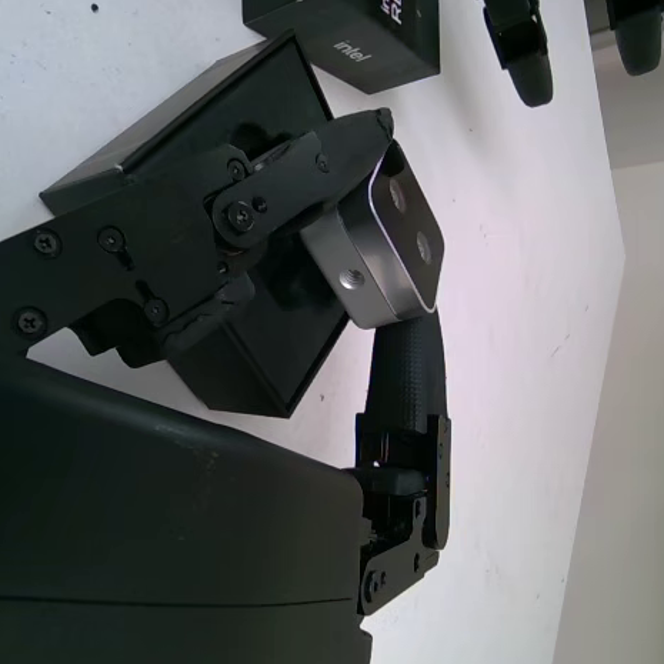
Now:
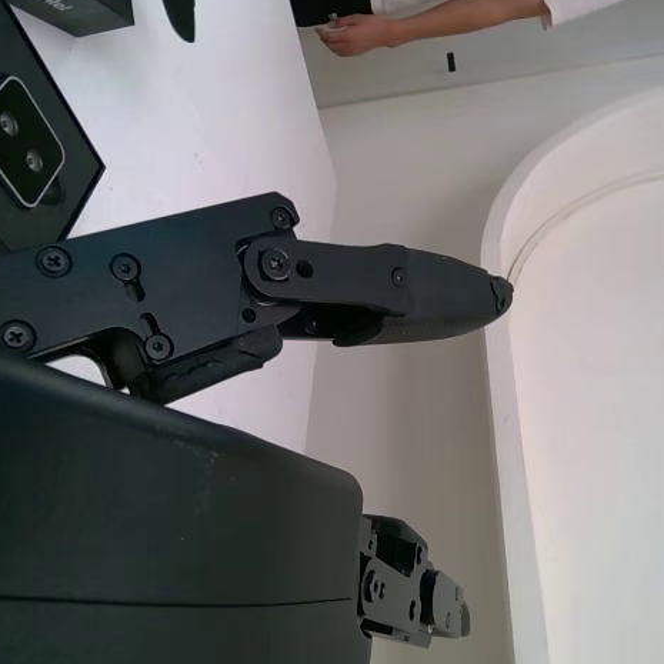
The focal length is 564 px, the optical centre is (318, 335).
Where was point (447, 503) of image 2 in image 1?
out of view
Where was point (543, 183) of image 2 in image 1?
out of view
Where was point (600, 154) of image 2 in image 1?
out of view
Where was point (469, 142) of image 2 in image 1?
out of view
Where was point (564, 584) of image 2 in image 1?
out of view
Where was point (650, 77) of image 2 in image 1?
out of view
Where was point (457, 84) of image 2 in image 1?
out of view
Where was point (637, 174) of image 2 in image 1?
out of view
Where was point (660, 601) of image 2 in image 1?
out of view
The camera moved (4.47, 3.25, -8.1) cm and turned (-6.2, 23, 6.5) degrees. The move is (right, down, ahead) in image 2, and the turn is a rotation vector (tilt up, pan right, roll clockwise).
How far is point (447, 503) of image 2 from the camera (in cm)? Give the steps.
Same point in image 1: out of view, so can't triangulate
Estimated depth ≈ 62.3 cm
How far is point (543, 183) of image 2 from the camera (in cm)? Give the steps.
Same point in image 1: out of view, so can't triangulate
Estimated depth ≈ 74.4 cm
